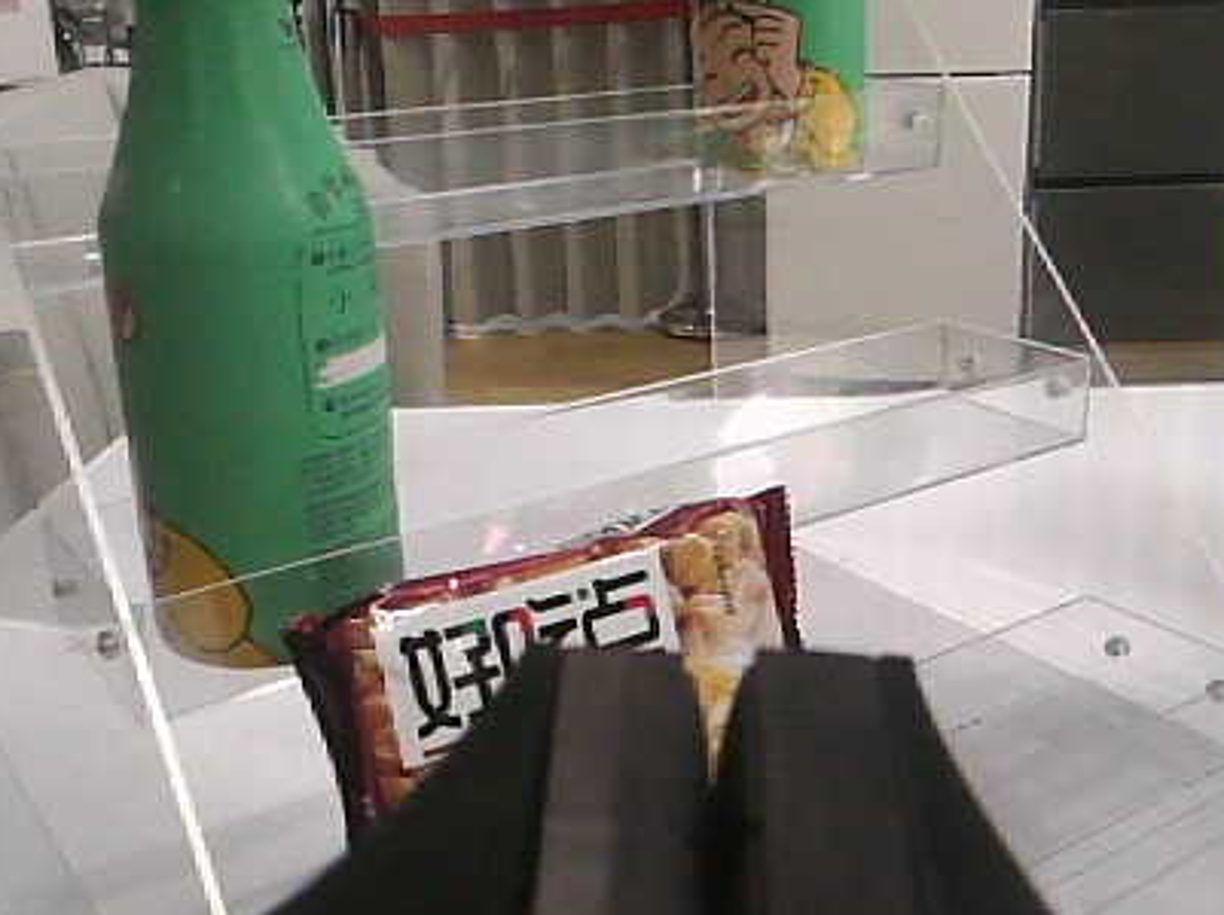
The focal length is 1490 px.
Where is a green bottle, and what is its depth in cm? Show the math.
Position in the image: (239, 248)
Endpoints: (101, 252), (371, 217)
Apparent size = sqrt((371 - 101)^2 + (252 - 217)^2) = 272 px
Actual size: about 6.3 cm
Distance from the camera = focal length * actual size / apparent size = 1490 * 6.3 / 272 = 34.5 cm
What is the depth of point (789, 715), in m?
0.103
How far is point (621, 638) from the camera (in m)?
0.383
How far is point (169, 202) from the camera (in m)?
0.349
